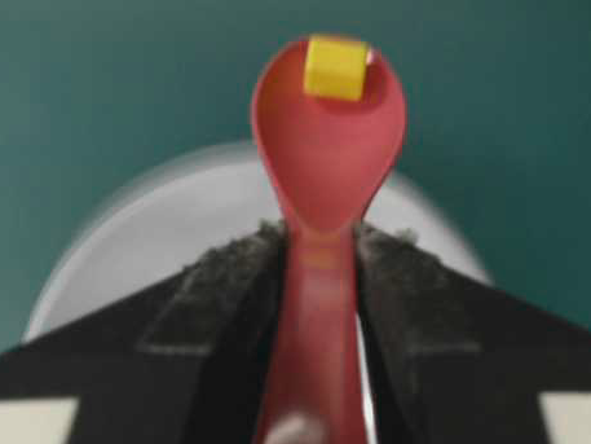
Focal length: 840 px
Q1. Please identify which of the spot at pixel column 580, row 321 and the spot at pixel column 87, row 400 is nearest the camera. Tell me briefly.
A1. The spot at pixel column 87, row 400 sits closer.

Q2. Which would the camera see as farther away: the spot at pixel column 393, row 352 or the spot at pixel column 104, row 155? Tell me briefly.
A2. I think the spot at pixel column 104, row 155.

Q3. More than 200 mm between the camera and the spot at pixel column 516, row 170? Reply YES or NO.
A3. YES

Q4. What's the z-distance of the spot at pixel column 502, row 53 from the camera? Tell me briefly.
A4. The camera is 390 mm from the spot at pixel column 502, row 53.

